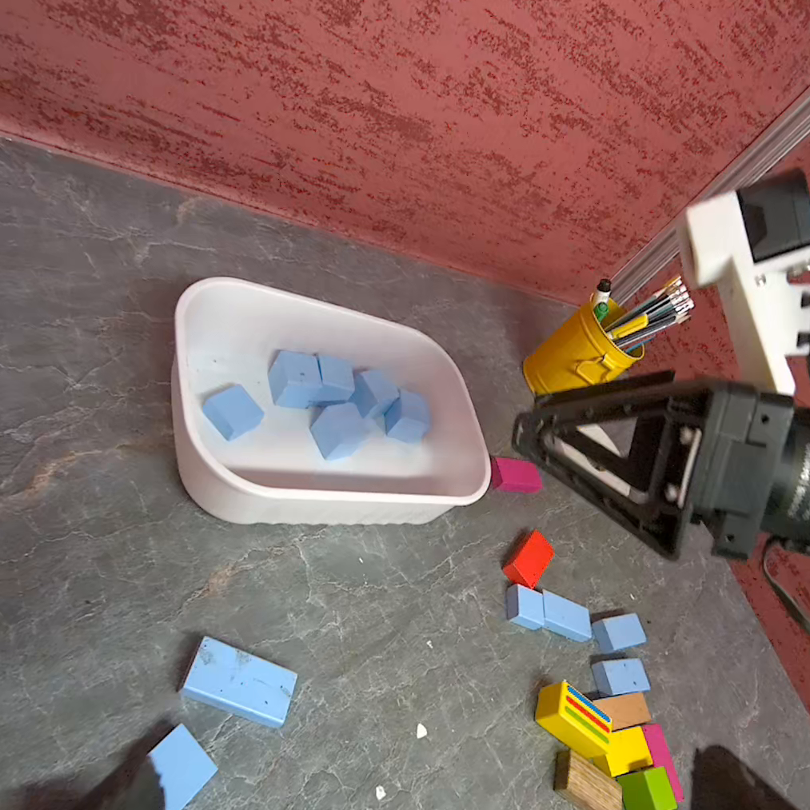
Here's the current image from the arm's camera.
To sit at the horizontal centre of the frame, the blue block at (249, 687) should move right.
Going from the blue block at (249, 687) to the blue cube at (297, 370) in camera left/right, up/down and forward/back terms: 0.1 cm right, 19.0 cm up and 11.1 cm forward.
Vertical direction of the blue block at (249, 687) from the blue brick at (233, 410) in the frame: down
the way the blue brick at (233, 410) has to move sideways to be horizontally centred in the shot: right.
